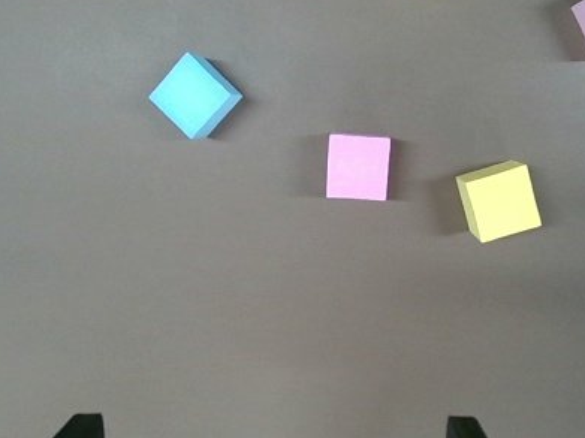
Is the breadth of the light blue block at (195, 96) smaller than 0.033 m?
No.
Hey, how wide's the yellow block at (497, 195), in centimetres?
6.8 cm.
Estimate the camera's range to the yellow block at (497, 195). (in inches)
22.1 in.
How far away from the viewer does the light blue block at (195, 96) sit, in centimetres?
56.9 cm.
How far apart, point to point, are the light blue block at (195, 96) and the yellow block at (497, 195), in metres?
0.310 m.
